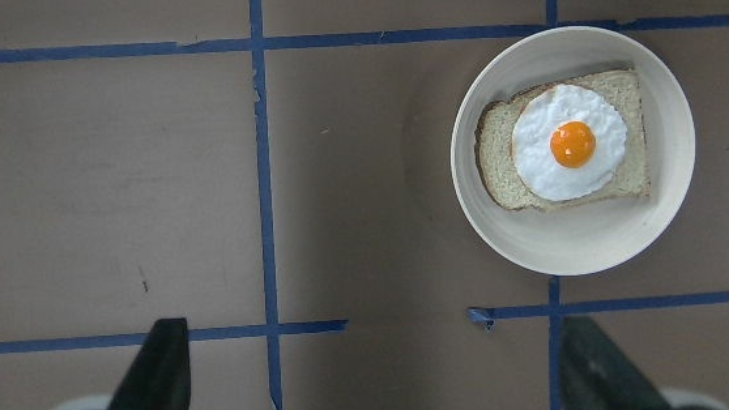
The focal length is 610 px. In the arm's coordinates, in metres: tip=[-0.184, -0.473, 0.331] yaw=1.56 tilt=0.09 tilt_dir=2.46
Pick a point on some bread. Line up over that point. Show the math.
Bread: at (618, 86)
Spot straight below the gripper: (317, 167)
Error right in the picture ~ 0.240 m
Error up in the picture ~ 0.062 m
Picture right, in the arm's axes = (cos(yaw), sin(yaw)) = (cos(1.56), sin(1.56)) = (0.011, 1.000)
Picture up, in the arm's axes = (-sin(yaw), cos(yaw)) = (-1.000, 0.011)
Move = error right * picture right + error up * picture up = 0.240 * (0.011, 1.000) + 0.062 * (-1.000, 0.011) = (-0.059, 0.241) m
Goal = tip + move = (-0.184, -0.473) + (-0.059, 0.241) = (-0.243, -0.232) m
Distance to move = sqrt((-0.059)**2 + 0.241**2) = 0.248 m
Lined up before the move (within 0.02 m)? 0.248 >= 0.02, so no
